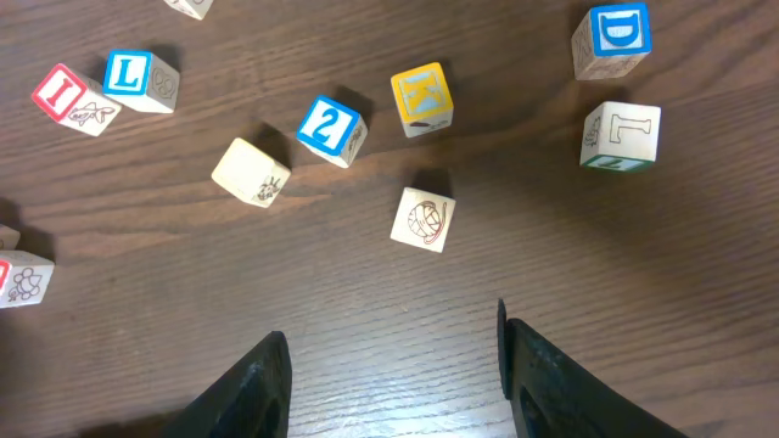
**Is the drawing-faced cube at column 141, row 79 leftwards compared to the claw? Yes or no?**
yes

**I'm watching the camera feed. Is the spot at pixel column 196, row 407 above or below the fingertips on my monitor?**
below

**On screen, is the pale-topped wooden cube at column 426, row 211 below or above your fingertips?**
above

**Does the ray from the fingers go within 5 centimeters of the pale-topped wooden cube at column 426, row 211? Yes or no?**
yes

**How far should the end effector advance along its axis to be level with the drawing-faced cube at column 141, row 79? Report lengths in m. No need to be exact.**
0.19

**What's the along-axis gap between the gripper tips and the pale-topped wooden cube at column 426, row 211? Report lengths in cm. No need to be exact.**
13

